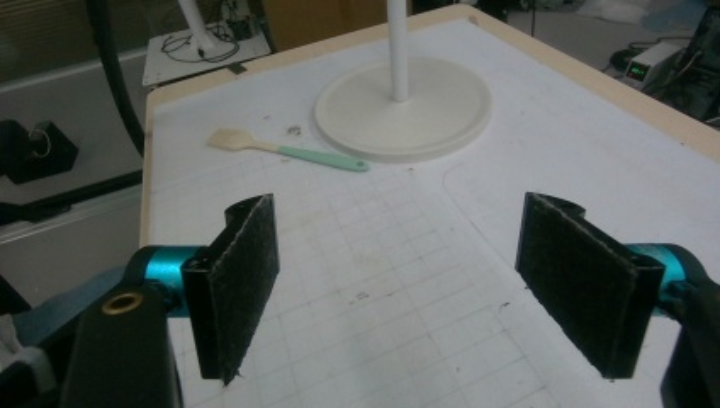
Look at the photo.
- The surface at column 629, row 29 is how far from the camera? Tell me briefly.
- 1.861 m from the camera.
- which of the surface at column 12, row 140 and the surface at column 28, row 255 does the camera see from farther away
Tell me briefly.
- The surface at column 28, row 255, I'd say.
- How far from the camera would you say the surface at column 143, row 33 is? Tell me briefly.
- 2.410 m.
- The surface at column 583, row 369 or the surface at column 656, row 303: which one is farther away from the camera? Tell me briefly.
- The more distant is the surface at column 583, row 369.
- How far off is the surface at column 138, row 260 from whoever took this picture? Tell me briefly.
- 0.074 m.
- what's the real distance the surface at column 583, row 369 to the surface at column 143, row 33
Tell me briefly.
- 2.951 m or so.
